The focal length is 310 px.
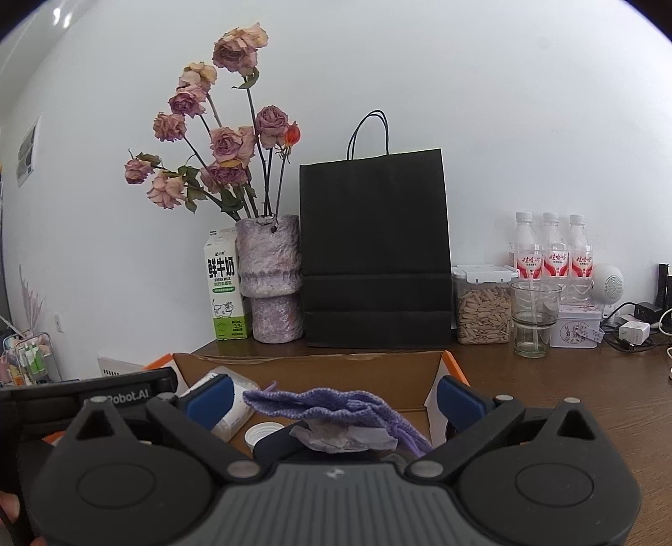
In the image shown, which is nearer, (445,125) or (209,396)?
(209,396)

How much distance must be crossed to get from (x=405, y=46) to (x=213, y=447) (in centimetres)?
75.5

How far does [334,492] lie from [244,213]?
61.7 centimetres

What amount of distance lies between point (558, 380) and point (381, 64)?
2.212 feet

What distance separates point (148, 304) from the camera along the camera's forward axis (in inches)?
32.75

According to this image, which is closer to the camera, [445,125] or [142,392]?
[142,392]

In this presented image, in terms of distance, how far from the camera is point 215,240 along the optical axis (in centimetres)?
61.5

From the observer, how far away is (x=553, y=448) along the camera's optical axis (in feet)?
0.175

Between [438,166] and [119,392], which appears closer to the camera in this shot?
[119,392]

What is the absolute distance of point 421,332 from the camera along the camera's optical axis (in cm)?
51.2

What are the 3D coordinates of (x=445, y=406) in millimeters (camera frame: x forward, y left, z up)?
(117, -44, -42)

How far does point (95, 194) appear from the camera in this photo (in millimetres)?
817

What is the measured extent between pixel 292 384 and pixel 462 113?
587 millimetres

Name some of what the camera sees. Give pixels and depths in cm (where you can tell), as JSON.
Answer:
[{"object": "glass", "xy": [534, 319]}, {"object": "purple cloth", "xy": [332, 408], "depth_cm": 14.7}]

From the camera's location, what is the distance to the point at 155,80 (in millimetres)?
660

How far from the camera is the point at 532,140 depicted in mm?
480

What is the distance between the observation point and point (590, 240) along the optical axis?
485 mm

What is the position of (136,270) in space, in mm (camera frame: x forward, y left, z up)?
(819, 619, 102)
